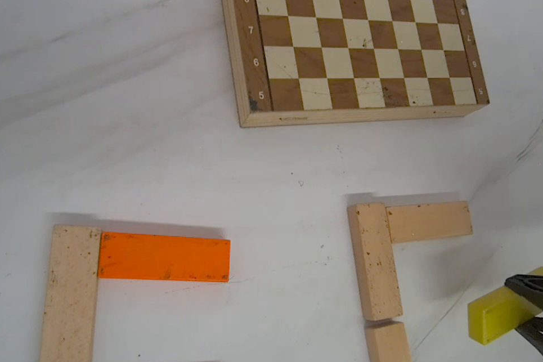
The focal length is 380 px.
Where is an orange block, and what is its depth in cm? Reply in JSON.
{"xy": [136, 256], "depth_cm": 25.8}
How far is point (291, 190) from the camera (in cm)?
31.6
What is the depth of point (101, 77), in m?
0.286
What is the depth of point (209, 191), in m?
0.295
